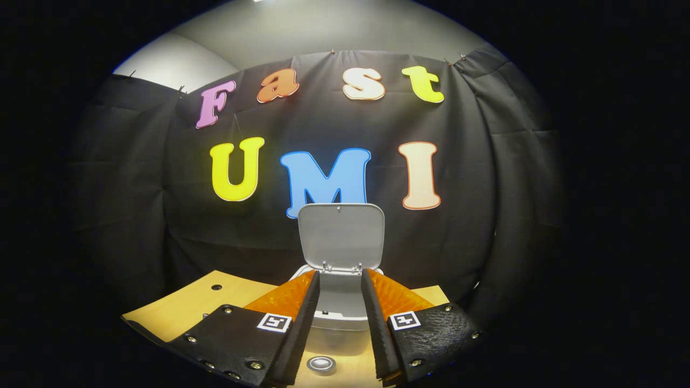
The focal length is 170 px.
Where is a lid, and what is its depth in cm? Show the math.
Position in the image: (341, 227)
Edge pixels: (300, 236), (383, 236)
Apparent size = 383 - 300 = 83 px
True size ≈ 19.8 cm
Distance = focal length * true size / apparent size = 170 * 19.8 / 83 = 40.6 cm
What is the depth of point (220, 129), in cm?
61.9
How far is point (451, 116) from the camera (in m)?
0.587
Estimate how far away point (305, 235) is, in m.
0.400
